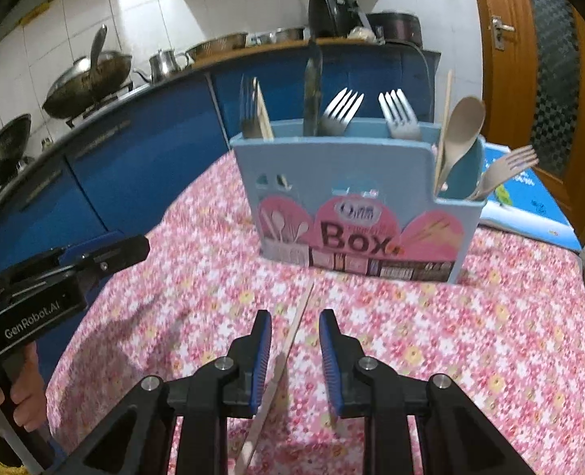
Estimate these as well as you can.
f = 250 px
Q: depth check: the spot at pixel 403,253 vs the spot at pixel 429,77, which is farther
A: the spot at pixel 429,77
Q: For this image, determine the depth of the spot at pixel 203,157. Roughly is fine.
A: ~0.58 m
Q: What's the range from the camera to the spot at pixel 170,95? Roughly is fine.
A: ~0.45 m
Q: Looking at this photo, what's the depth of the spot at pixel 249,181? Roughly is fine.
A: ~0.19 m
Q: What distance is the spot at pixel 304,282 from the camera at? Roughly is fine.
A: ~0.20 m
